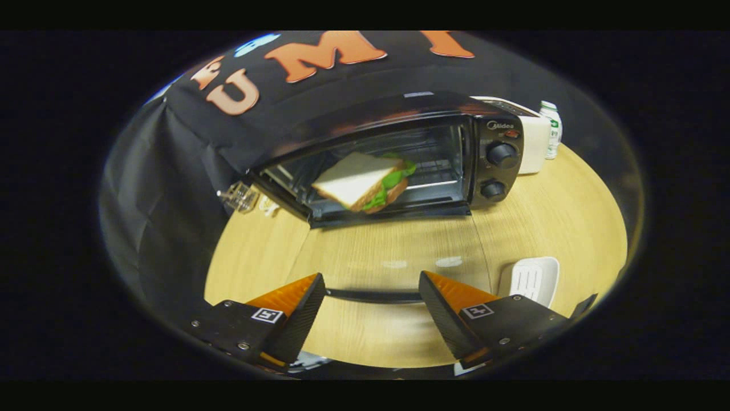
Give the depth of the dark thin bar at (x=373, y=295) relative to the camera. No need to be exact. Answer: Approx. 10 inches.
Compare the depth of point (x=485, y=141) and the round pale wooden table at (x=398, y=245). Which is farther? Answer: The round pale wooden table at (x=398, y=245).
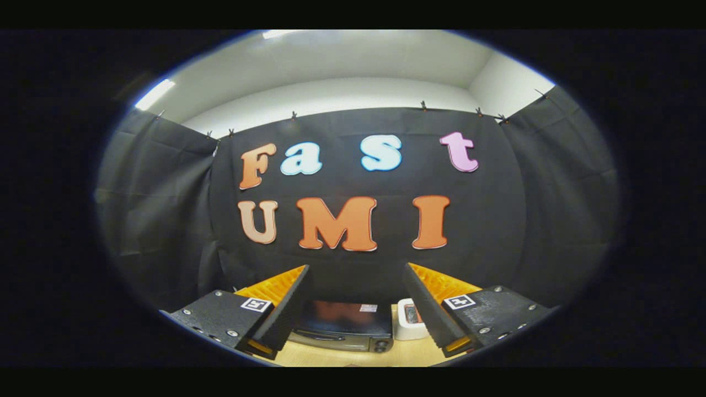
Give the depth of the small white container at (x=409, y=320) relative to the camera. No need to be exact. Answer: Approx. 21 inches.
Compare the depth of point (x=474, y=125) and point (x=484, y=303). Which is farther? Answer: Point (x=474, y=125).
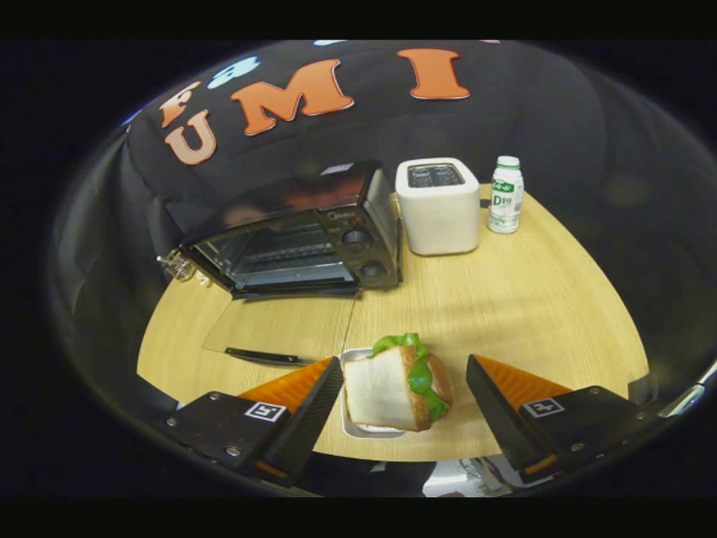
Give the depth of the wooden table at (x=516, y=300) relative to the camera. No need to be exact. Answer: Approx. 12 inches.
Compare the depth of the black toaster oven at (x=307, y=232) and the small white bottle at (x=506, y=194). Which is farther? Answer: The black toaster oven.
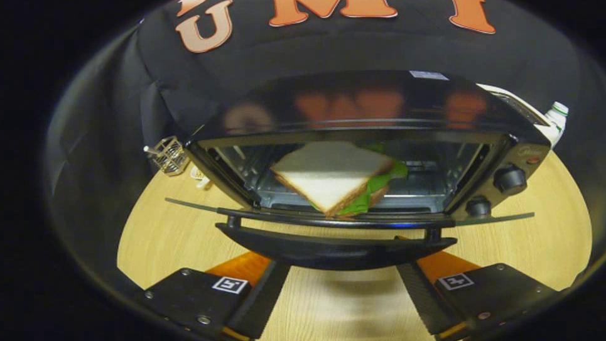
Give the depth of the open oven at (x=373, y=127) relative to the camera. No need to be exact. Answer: Approx. 6 inches.
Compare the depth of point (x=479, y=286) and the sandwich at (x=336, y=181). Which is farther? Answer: The sandwich at (x=336, y=181).
